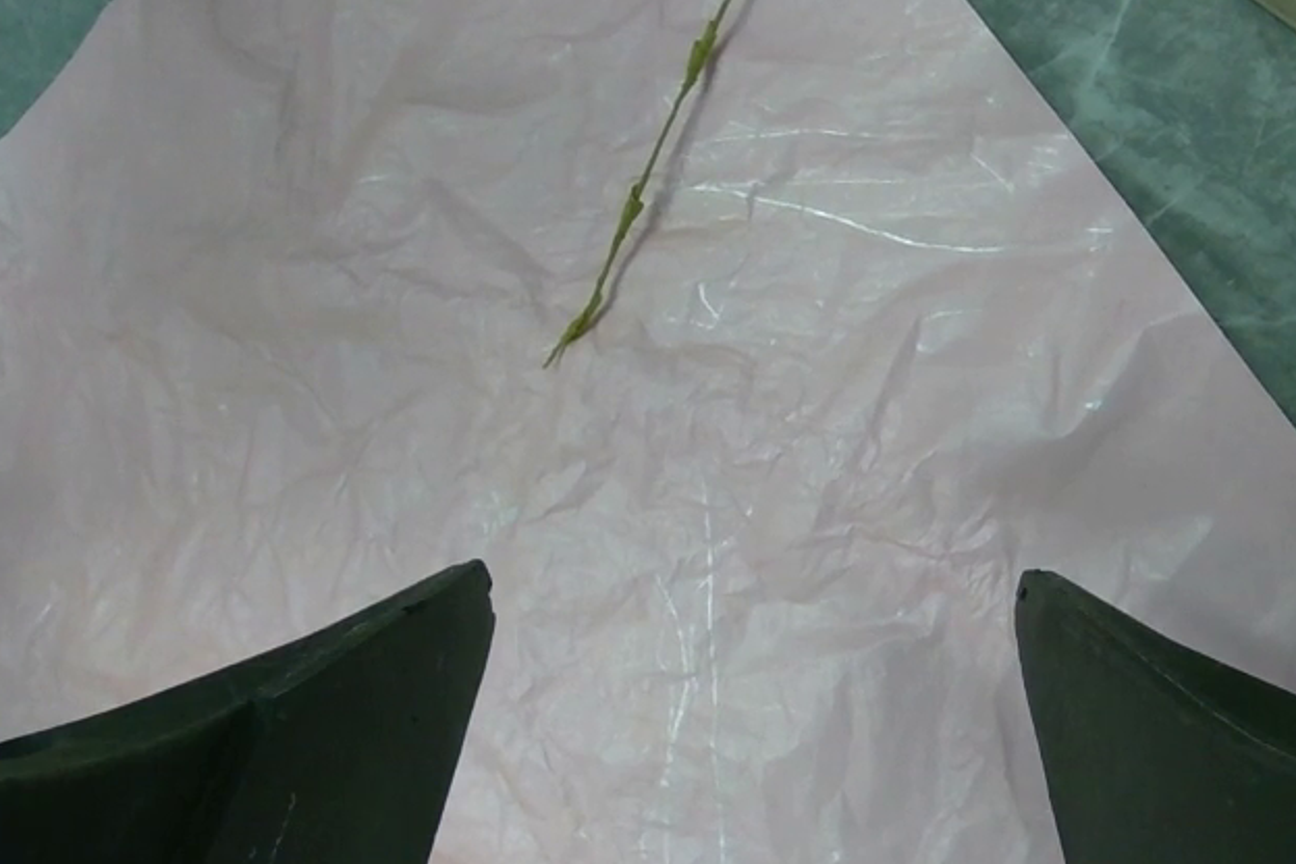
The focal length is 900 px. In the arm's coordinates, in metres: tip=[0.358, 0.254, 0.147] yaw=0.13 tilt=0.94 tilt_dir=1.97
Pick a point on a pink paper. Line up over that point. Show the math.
Pink paper: pixel (904, 395)
Where the gripper would land: (914, 546)
Gap right in the picture ≈ -0.002 m
Gap up in the picture ≈ 0.045 m
Picture right, in the arm's axes = (cos(yaw), sin(yaw)) = (cos(0.13), sin(0.13)) = (0.992, 0.130)
Picture up, in the arm's axes = (-sin(yaw), cos(yaw)) = (-0.130, 0.992)
Move = gap right × picture right + gap up × picture up = -0.002 × (0.992, 0.130) + 0.045 × (-0.130, 0.992) = (-0.008, 0.044) m
Target = tip + move = (0.358, 0.254) + (-0.008, 0.044) = (0.350, 0.298) m
Distance to move = √((-0.008)² + 0.044²) = 0.045 m
Lined up before the move (within 0.02 m)? 0.045 ≥ 0.02, so no
